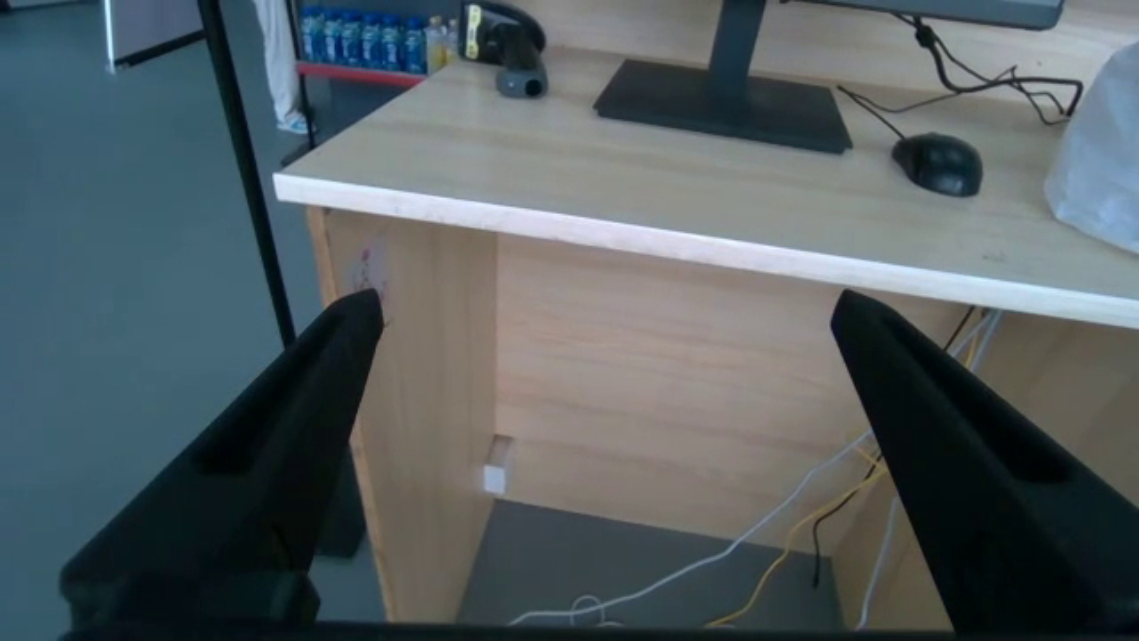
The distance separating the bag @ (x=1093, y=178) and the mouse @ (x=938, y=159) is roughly 99 mm.
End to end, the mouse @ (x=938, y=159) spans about 78 mm.
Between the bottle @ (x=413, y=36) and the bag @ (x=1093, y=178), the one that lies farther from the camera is the bottle.
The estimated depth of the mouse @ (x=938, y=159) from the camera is 463 mm.
